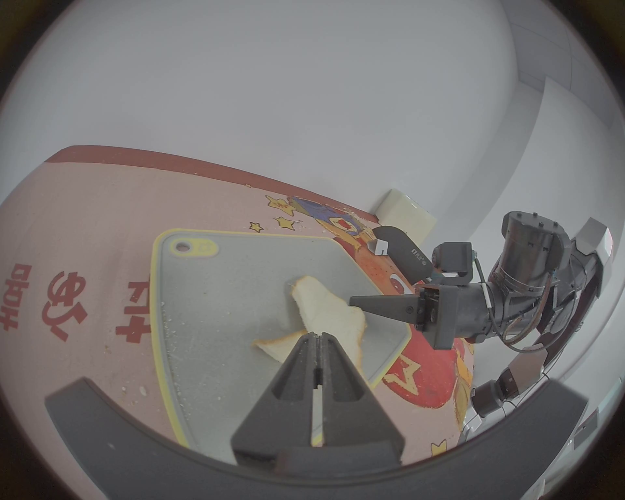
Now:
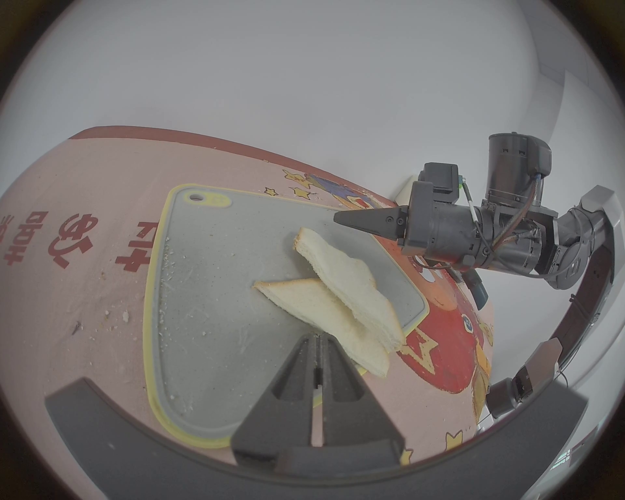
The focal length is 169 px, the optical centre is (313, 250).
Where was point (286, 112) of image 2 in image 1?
[268, 133]
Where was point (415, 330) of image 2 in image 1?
[399, 357]
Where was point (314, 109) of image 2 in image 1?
[296, 129]
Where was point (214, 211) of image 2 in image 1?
[203, 262]
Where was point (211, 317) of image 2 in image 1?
[222, 382]
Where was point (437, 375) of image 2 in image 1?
[420, 395]
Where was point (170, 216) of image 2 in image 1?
[160, 274]
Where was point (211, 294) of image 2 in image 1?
[217, 360]
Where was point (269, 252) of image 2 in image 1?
[262, 305]
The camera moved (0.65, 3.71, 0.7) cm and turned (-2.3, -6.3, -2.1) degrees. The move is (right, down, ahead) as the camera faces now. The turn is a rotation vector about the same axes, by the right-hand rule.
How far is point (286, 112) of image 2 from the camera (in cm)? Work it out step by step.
Match in image 1: (268, 133)
Lens distortion: too large to triangulate
Depth: about 33.7 cm
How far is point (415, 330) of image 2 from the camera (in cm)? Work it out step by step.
Match in image 1: (399, 357)
Lens distortion: too large to triangulate
Depth: about 14.6 cm
